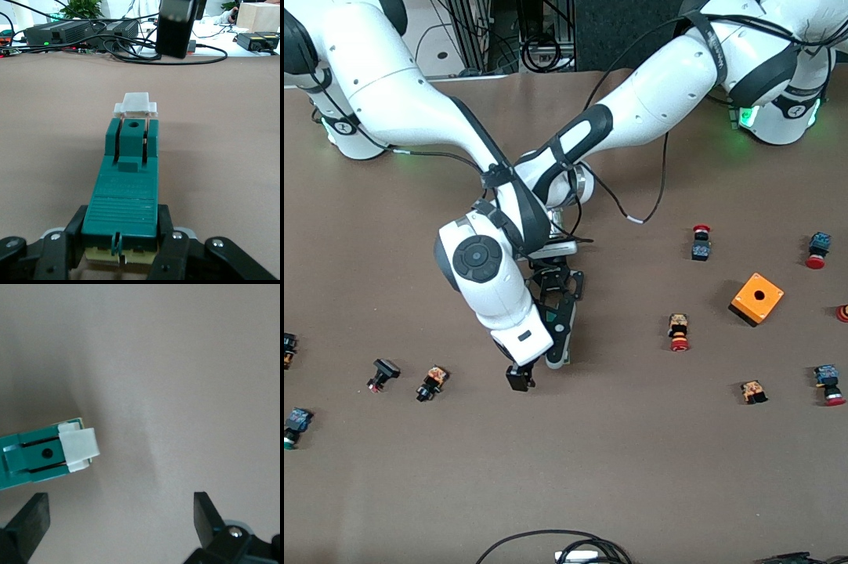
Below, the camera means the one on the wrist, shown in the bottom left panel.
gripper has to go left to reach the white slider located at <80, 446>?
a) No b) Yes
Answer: b
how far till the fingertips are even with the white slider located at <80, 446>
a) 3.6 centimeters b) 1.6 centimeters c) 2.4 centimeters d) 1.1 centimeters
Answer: a
